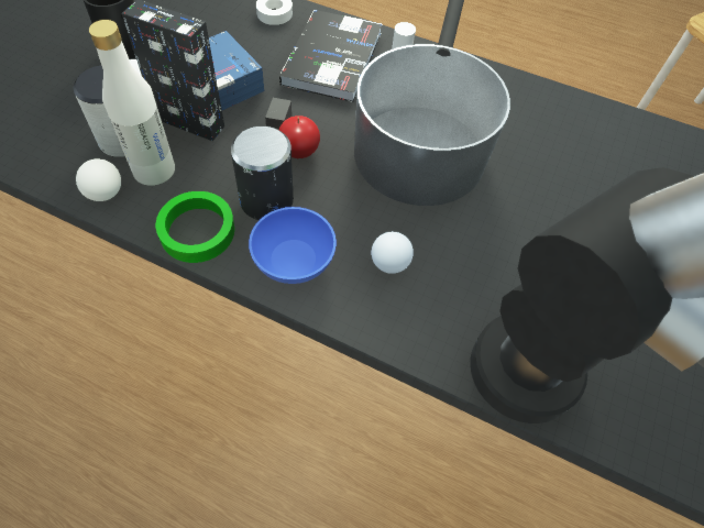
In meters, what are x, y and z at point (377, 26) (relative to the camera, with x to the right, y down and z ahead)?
(0.043, -0.406, 0.960)

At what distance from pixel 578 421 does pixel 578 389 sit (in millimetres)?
44

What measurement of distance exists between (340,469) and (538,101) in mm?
977

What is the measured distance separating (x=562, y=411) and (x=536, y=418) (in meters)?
0.028

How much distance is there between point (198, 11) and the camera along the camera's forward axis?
38.95 inches

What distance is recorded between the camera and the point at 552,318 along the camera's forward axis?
0.409 m

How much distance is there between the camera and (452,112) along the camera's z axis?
0.872 meters

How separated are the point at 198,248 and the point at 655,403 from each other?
569 mm

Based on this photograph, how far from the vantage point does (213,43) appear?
2.868 ft

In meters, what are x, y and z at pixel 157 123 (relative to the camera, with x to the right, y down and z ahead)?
(-0.251, -0.181, 0.711)

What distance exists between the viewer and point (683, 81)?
225.7 centimetres

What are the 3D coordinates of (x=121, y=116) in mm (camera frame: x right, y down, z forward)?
(-280, -180, 668)

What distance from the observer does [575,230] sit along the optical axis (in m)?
0.361

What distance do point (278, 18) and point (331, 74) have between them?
17.7 centimetres

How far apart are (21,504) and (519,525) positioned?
1.197 metres

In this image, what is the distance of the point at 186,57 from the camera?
2.321 feet

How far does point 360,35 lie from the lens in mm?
945

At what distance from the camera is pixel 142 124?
0.688 metres
